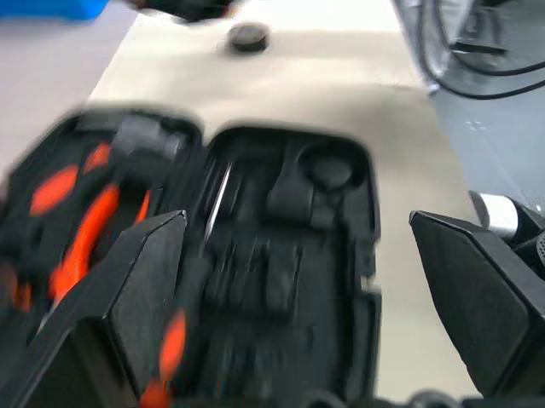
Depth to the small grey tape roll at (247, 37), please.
The depth is 43.2 centimetres.
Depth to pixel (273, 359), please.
The depth is 19.0 centimetres.
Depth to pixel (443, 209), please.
The depth is 27.4 centimetres.
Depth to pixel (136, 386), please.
The depth is 6.7 centimetres.
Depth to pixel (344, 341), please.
The depth is 20.0 centimetres.
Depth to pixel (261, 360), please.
The depth is 18.9 centimetres.
